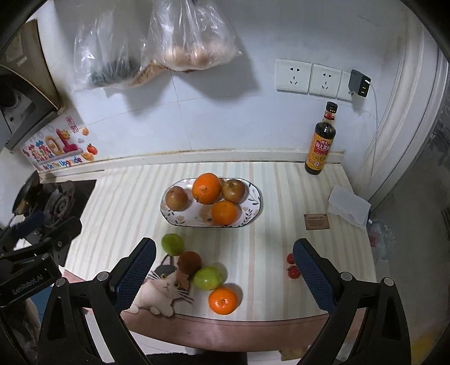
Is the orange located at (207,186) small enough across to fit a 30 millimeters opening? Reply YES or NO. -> NO
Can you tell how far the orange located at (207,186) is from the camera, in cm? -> 43.7 centimeters
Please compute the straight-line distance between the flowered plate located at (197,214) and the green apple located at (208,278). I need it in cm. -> 18.4 centimeters
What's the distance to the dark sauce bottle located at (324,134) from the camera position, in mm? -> 402 millimeters
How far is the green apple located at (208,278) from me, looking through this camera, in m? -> 0.328 meters
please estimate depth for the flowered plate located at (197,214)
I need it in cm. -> 46.6 centimeters
